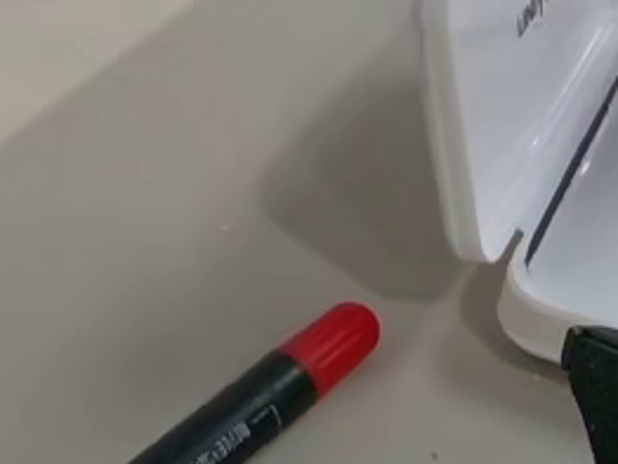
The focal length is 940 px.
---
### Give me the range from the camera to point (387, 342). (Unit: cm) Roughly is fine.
Approximately 25 cm.

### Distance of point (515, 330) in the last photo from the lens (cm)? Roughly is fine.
About 25 cm from the camera.

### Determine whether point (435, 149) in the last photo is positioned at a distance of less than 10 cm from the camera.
no

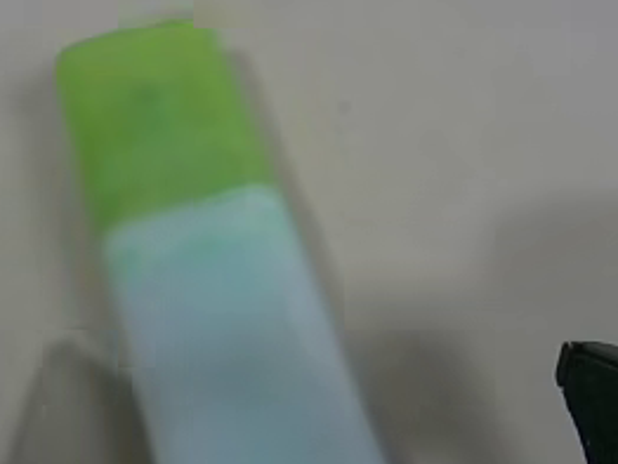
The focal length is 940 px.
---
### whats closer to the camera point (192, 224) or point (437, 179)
Point (192, 224).

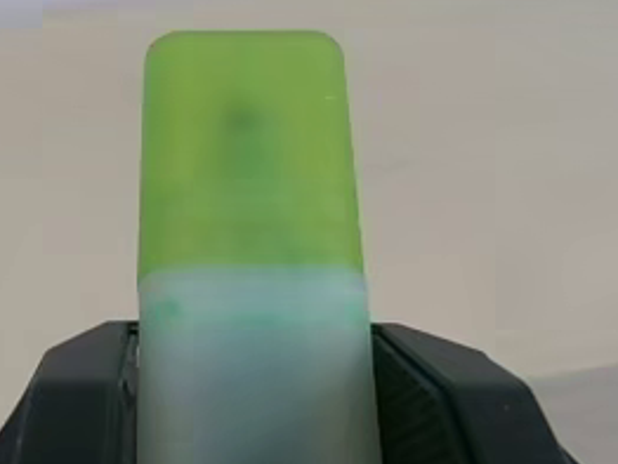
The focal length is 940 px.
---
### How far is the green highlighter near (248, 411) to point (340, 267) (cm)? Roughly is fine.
It comes to 2 cm.

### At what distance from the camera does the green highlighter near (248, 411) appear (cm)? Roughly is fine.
Roughly 9 cm.

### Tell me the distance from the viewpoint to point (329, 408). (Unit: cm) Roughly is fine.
That's 9 cm.

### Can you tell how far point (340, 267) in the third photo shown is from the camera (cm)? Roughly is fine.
10 cm or so.

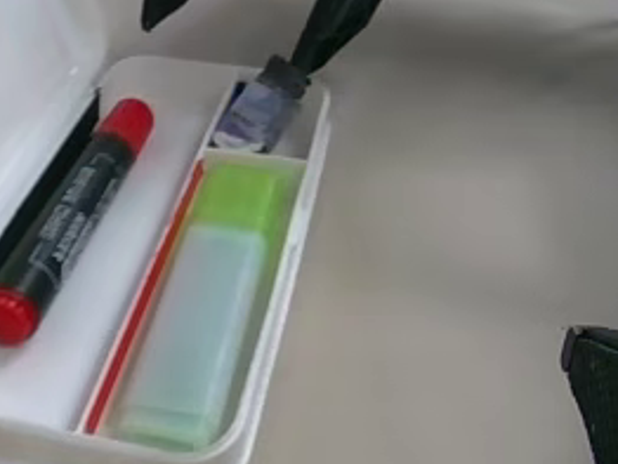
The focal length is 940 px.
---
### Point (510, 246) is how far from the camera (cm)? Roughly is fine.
Roughly 31 cm from the viewpoint.

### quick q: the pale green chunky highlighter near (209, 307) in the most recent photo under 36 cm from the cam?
yes

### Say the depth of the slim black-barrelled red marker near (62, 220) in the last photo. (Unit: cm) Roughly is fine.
Roughly 28 cm.

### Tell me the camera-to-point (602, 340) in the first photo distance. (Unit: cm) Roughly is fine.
It's about 10 cm away.

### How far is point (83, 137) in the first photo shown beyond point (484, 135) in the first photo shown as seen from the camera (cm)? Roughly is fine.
I'd say 7 cm.

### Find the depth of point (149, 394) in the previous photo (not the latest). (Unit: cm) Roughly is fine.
Approximately 9 cm.

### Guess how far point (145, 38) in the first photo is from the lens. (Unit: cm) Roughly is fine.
Around 39 cm.

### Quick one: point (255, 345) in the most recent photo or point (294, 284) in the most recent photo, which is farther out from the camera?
My answer is point (294, 284) in the most recent photo.

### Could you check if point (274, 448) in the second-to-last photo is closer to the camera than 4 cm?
no

